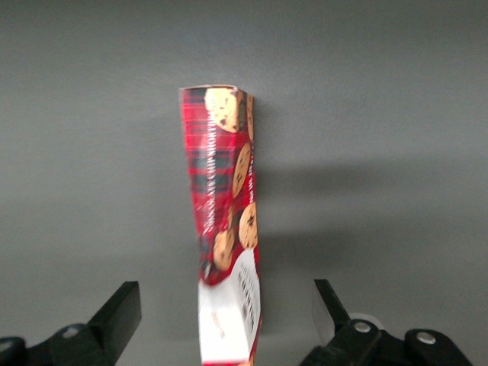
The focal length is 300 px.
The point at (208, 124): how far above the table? 9 cm.
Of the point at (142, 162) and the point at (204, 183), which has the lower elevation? The point at (142, 162).
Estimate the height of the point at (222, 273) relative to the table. 9 cm.
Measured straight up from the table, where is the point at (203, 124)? 9 cm.
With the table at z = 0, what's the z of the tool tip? 14 cm.
